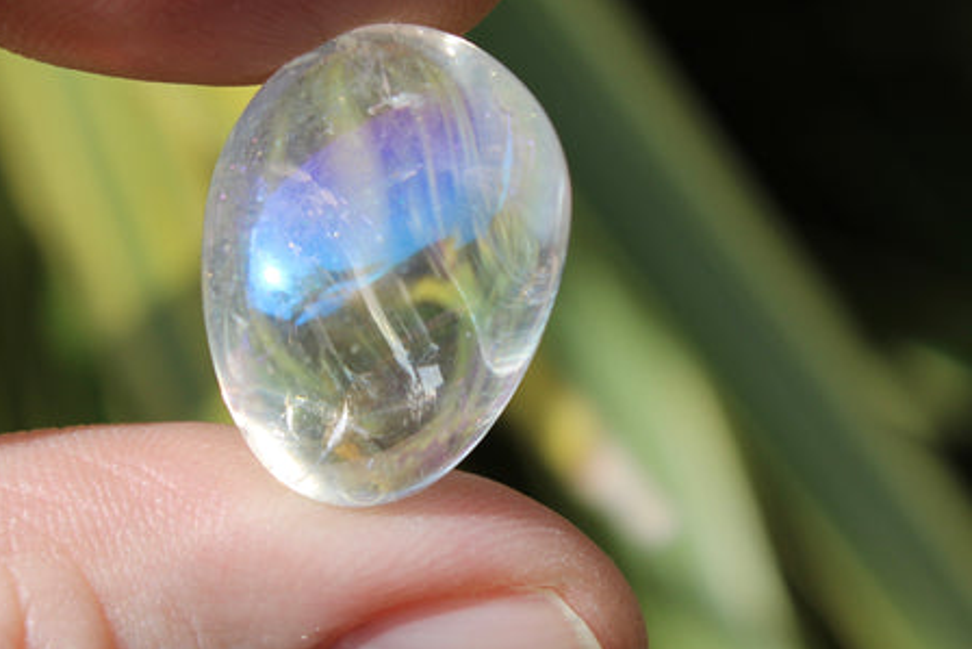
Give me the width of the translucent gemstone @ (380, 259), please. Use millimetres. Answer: ~16 mm
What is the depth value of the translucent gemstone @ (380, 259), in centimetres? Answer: ~9 cm
